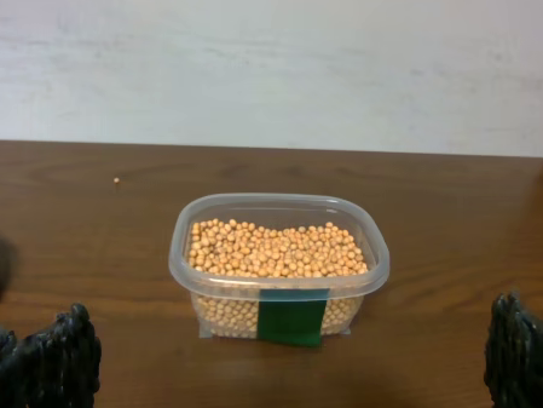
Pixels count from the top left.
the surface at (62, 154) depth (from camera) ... 55.6 cm.
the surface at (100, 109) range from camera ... 57.1 cm.
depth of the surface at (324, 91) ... 58.2 cm.
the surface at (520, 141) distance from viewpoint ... 64.7 cm.
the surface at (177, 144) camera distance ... 60.6 cm.
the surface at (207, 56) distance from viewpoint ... 54.6 cm.
